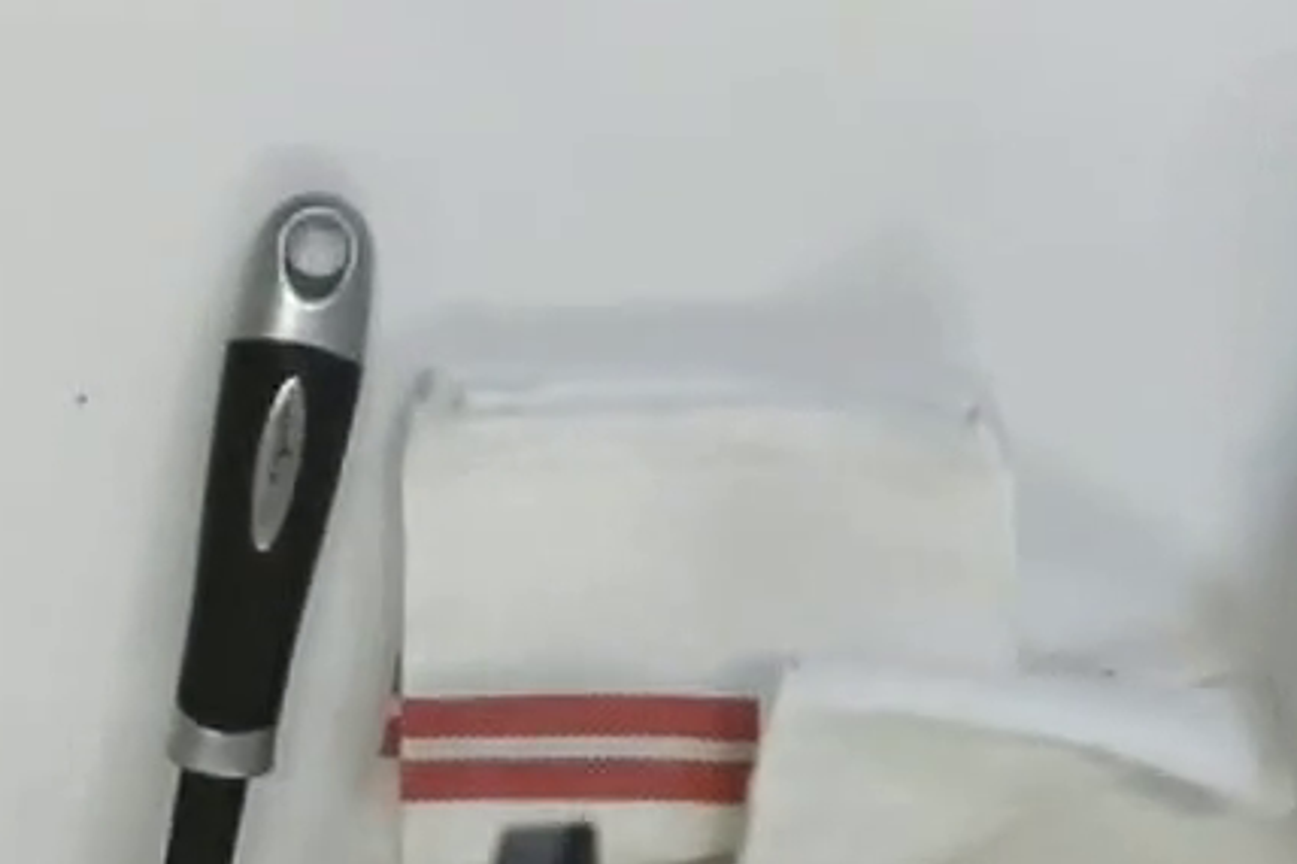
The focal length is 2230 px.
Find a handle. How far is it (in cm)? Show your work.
Pixel: (286, 389)
Endpoints: (218, 773), (323, 197)
Size in the image = sqrt((323 - 218)^2 + (773 - 197)^2) = 585 px
Physical size: about 13.2 cm
Distance = focal length * physical size / size in the image = 2230 * 13.2 / 585 = 50.3 cm
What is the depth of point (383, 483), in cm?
51.9
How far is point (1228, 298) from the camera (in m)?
0.530
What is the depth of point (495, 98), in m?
0.497
